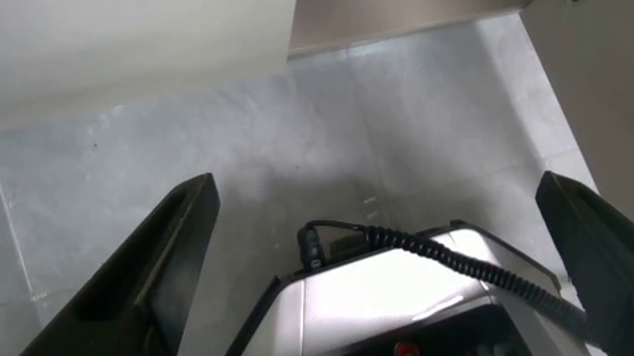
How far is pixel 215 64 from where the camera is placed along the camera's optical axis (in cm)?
51.6

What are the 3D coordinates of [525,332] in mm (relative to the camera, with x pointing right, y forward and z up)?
(239, 467, -177)

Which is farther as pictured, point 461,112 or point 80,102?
point 461,112

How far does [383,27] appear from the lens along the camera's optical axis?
0.62m

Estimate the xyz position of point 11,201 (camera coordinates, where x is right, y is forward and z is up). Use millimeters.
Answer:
(-430, 640, -34)

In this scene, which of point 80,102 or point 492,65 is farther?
point 492,65

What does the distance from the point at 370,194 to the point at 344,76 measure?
196 mm

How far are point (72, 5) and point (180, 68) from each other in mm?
174

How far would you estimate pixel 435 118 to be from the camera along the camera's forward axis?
73.3 cm

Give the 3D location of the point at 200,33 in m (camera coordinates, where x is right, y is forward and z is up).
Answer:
(-0.107, 0.421, 0.134)

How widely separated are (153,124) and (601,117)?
2.124 ft

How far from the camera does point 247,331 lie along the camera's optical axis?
46.3 centimetres

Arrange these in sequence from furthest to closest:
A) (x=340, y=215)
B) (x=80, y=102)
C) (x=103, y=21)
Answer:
(x=340, y=215)
(x=80, y=102)
(x=103, y=21)

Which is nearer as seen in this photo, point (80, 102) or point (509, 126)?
point (80, 102)

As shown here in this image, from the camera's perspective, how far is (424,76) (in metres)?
0.73

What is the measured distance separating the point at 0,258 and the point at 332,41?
54.4 centimetres

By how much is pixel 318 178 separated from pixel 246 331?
11.77 inches

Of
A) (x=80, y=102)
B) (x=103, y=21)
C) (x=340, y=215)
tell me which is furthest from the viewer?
(x=340, y=215)

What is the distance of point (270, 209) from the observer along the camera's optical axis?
68.7 cm

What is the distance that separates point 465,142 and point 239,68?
0.41m

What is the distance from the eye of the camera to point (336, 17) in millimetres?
607

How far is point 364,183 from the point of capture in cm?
71.1

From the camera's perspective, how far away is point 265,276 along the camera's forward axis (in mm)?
678
